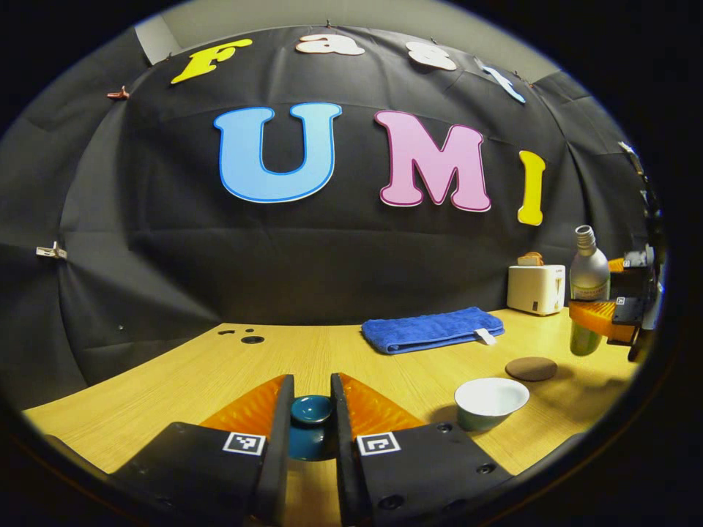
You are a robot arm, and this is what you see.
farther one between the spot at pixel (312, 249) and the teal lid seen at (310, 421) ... The spot at pixel (312, 249).
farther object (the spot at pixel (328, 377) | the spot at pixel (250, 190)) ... The spot at pixel (250, 190).
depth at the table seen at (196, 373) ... 0.277 m.
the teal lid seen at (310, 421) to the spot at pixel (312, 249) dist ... 0.510 m.
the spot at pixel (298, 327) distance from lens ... 0.625 m.
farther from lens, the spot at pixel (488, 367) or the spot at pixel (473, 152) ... The spot at pixel (473, 152).
